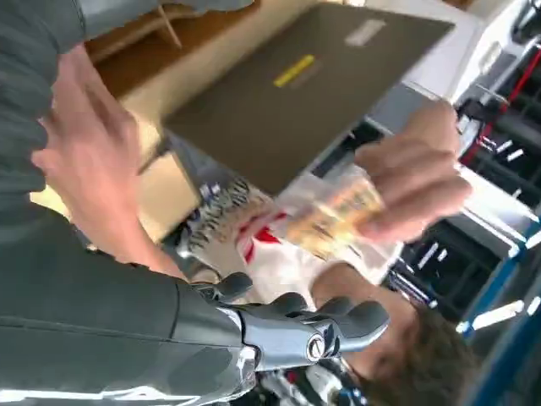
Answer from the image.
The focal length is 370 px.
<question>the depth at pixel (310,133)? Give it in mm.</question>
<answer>About 424 millimetres.</answer>
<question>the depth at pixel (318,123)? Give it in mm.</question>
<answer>About 430 millimetres.</answer>
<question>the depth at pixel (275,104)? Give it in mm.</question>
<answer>About 477 millimetres.</answer>
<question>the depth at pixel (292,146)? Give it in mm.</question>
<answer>About 418 millimetres.</answer>
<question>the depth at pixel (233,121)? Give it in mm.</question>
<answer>About 480 millimetres.</answer>
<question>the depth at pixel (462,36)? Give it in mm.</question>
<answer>About 632 millimetres.</answer>
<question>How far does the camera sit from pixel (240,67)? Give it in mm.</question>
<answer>Close to 560 millimetres.</answer>
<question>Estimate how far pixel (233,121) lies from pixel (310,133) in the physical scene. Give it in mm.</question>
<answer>They're about 112 millimetres apart.</answer>
